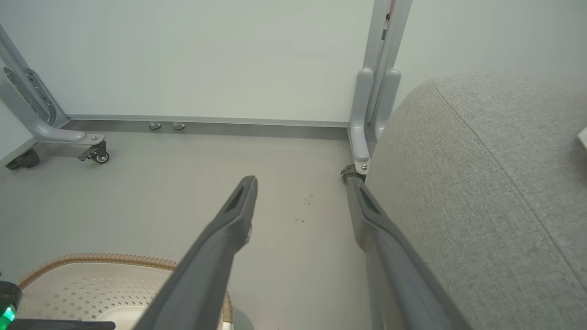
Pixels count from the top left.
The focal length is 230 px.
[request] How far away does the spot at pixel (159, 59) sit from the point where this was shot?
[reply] 57.8 centimeters from the camera.
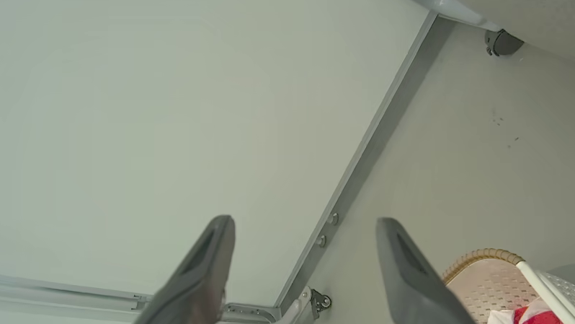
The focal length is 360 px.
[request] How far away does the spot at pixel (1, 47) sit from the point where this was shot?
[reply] 64.7 centimeters from the camera.
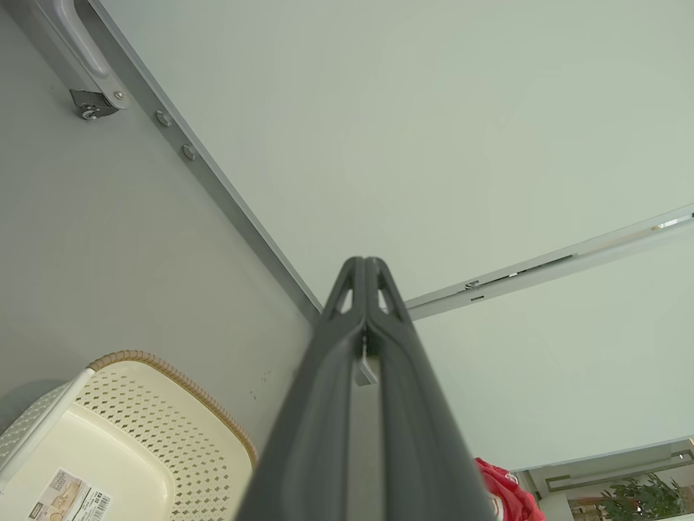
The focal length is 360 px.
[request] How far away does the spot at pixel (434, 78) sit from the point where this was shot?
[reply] 63.6 centimeters from the camera.
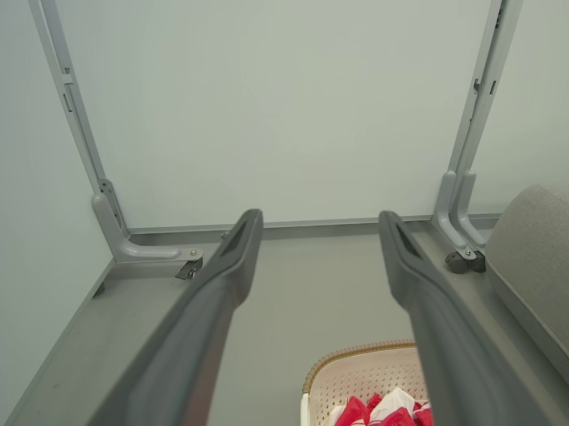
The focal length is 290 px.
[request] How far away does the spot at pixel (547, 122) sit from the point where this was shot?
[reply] 73.7 centimeters from the camera.
